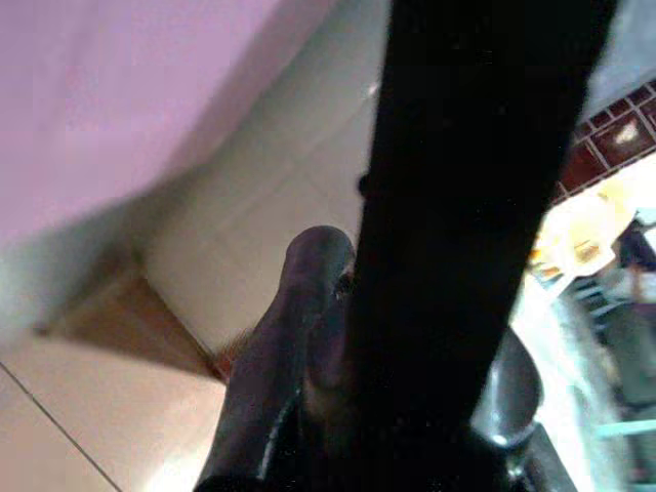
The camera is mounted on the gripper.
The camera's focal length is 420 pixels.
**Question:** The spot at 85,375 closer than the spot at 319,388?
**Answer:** no

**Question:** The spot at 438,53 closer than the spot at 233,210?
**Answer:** yes

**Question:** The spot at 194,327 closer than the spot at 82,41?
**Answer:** no

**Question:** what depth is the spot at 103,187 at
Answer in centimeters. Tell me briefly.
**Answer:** About 41.4 centimetres from the camera.

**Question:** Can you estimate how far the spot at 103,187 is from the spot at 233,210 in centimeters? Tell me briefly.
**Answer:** That's roughly 37.2 centimetres.

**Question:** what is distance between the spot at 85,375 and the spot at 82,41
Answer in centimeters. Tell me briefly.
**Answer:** Roughly 75.6 centimetres in a straight line.

